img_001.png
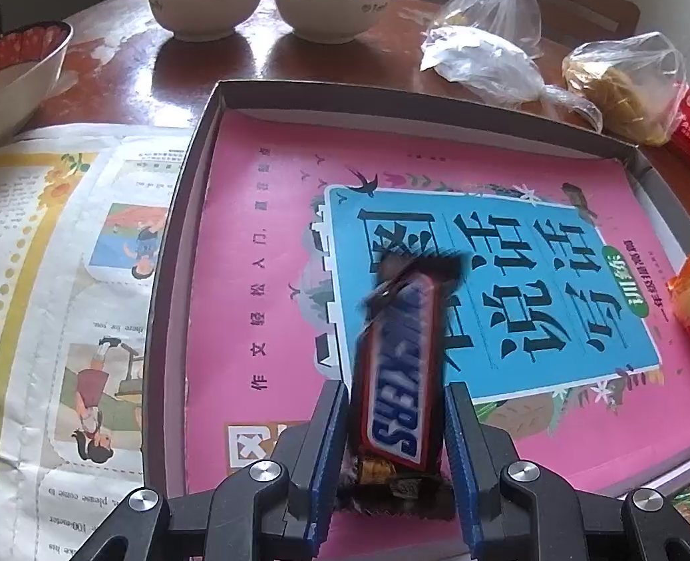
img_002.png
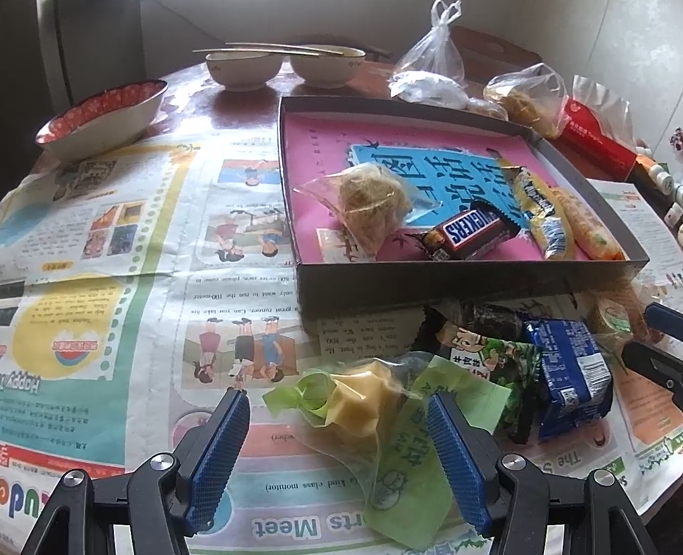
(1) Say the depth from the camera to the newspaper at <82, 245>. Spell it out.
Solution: seven inches
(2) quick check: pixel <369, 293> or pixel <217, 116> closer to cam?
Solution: pixel <369, 293>
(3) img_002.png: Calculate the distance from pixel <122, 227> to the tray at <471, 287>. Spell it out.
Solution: nine inches
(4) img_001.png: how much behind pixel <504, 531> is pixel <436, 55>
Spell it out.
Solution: ten inches
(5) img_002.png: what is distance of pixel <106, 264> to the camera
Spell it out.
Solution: seven inches
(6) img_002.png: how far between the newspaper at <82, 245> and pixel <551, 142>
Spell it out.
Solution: twenty-six inches
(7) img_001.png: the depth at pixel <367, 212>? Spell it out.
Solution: eight inches
